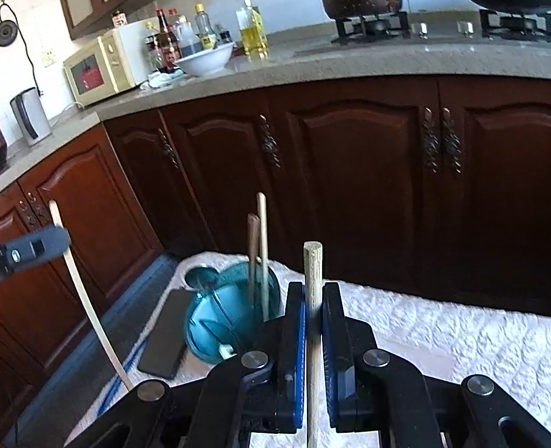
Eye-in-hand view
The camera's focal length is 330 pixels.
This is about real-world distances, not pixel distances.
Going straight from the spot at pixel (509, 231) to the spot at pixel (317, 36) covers 35.1 inches.
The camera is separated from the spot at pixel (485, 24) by 24.0 inches.
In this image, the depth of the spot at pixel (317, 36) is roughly 41.2 inches.
